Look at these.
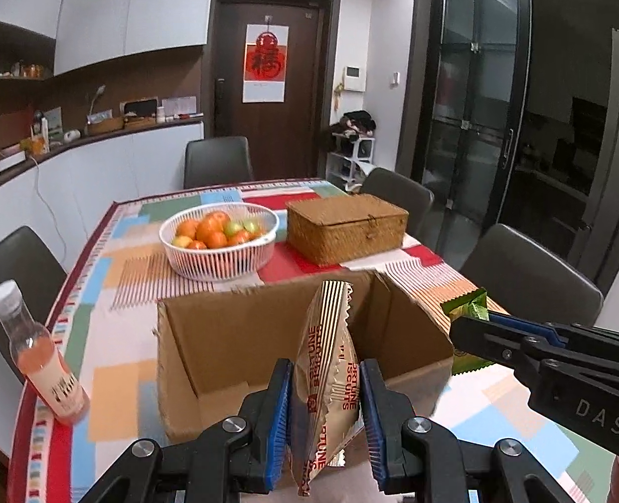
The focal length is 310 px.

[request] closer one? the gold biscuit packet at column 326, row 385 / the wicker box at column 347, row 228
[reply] It's the gold biscuit packet.
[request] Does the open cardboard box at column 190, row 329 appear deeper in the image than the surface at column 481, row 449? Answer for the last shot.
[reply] yes
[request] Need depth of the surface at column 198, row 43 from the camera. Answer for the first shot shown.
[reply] Roughly 1452 millimetres.
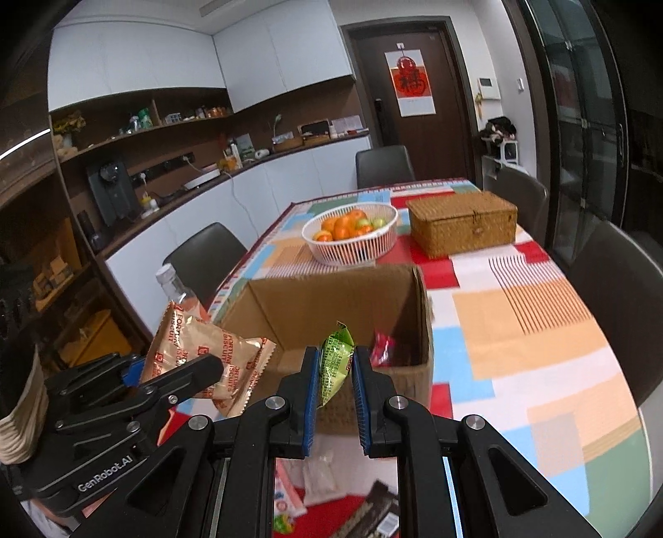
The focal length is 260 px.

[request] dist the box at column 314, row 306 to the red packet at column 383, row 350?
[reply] The distance is about 109 millimetres.
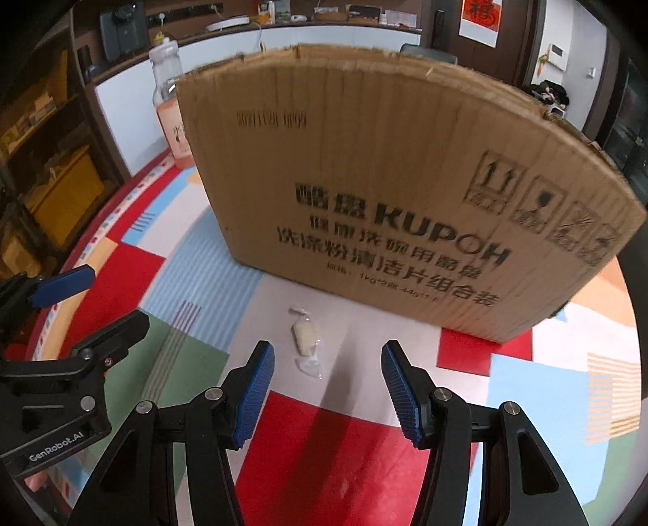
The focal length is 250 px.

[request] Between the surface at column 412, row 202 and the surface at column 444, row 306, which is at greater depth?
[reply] The surface at column 444, row 306.
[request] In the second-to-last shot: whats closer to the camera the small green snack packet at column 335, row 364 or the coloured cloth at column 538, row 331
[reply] The nearer one is the small green snack packet.
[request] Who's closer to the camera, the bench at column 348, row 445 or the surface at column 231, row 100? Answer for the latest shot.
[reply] That would be the surface at column 231, row 100.
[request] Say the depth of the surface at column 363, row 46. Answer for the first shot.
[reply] Roughly 2079 millimetres.
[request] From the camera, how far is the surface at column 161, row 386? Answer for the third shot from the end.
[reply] It's about 180 millimetres away.
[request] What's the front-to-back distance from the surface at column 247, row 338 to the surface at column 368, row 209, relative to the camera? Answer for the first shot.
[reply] Around 382 millimetres, I think.
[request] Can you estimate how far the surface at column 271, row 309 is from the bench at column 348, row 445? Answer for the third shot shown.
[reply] Around 110 millimetres.
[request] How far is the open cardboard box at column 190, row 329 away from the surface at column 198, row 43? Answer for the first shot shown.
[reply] roughly 1867 millimetres
